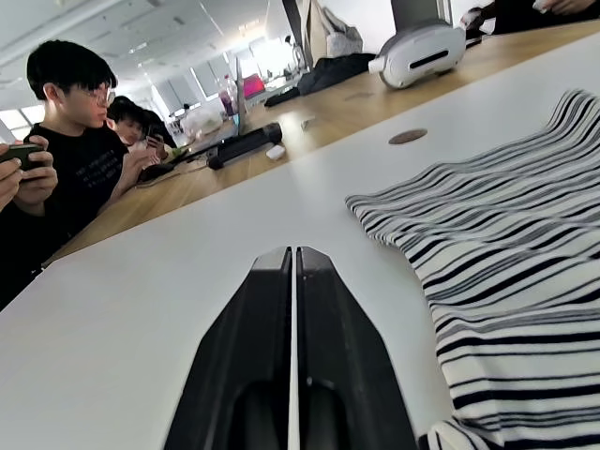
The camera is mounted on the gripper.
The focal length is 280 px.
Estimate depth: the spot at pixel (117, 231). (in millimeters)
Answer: 591 mm.
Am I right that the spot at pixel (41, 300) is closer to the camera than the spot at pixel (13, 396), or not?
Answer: No.
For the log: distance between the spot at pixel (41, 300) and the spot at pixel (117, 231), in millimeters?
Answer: 209 mm.
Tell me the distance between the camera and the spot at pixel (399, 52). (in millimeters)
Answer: 599 mm.
